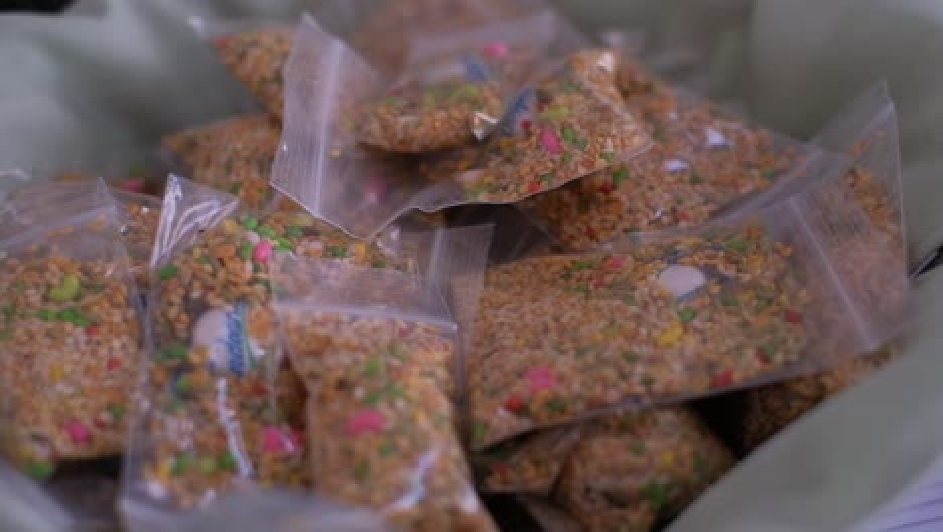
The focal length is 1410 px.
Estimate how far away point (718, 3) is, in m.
0.415
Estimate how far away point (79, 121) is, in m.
0.393
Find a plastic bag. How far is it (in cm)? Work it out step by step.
Pixel: (680, 313)
Edge pixels: (466, 369), (889, 260)
Size in the image = √((889 - 466)² + (369 - 260)²) = 437 px
Physical size ≈ 9.8 cm
Distance from the camera = focal length · physical size / size in the image = 1410 · 9.8 / 437 = 31.6 cm
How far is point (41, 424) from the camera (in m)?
0.300
